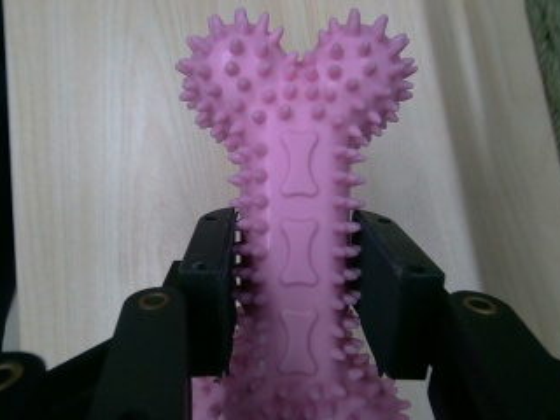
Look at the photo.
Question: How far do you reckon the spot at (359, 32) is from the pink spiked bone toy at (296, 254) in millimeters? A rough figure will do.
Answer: 48

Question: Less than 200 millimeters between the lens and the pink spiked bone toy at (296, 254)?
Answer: Yes.

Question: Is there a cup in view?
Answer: No, there is no cup in view.

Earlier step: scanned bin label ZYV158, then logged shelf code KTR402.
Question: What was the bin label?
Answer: The bin label was ZYV158.

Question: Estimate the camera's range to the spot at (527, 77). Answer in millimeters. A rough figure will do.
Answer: 174

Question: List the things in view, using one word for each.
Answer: toy, gripper, surface

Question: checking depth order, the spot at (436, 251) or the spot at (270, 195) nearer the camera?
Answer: spot at (270, 195)

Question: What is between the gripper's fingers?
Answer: a pink spiked bone toy

